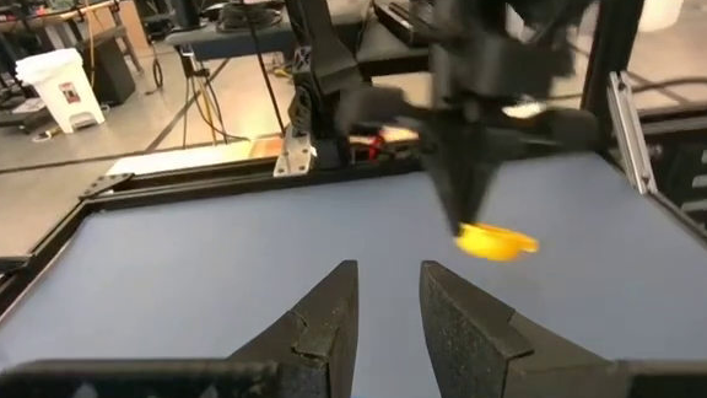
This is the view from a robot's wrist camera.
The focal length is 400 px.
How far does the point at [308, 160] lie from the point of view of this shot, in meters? 0.575
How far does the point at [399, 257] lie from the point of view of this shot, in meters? 0.419
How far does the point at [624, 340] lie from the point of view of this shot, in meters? 0.305
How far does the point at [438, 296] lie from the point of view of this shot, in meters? 0.086
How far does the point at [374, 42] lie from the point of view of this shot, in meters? 0.970
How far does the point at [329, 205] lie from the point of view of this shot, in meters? 0.516
